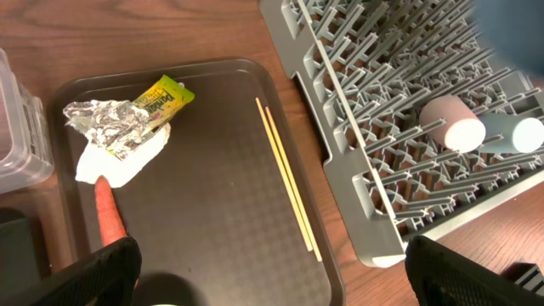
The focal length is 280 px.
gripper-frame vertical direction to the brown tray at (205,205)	down
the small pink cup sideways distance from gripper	right by 27.6cm
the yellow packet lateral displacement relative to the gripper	left by 14.4cm
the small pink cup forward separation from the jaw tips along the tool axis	30.7cm
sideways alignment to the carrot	left by 18.6cm
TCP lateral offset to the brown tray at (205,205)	left by 9.2cm
